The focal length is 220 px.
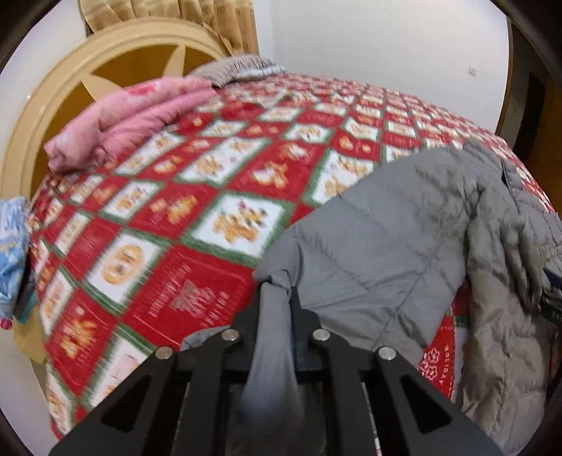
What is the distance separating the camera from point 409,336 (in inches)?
4.51

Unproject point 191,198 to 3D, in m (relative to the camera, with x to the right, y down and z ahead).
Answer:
(-0.099, -0.048, 0.242)

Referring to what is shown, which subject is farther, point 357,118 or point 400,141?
point 357,118

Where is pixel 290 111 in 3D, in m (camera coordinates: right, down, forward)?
(0.037, -0.303, 0.447)

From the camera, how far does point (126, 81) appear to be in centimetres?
62.9

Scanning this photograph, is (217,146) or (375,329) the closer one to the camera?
(375,329)

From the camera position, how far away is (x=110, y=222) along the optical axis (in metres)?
0.225

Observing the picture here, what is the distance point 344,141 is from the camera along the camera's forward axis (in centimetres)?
34.5

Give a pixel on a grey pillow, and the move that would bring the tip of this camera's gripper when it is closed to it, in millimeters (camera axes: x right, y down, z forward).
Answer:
[232,70], offset (-221, -913, 725)

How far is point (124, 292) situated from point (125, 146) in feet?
1.300

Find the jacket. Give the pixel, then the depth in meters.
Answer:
[397,228], 0.179 meters

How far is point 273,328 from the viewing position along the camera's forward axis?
0.262 ft

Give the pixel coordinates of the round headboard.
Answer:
[53,116]

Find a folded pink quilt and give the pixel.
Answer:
[134,119]

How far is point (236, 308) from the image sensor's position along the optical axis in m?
0.150

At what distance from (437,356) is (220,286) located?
7.22 inches

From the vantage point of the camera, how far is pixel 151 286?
0.529ft

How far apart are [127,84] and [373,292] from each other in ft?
3.951

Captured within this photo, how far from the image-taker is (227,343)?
69 millimetres

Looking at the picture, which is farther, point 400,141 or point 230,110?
point 230,110

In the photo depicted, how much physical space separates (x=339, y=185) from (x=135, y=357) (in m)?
0.279
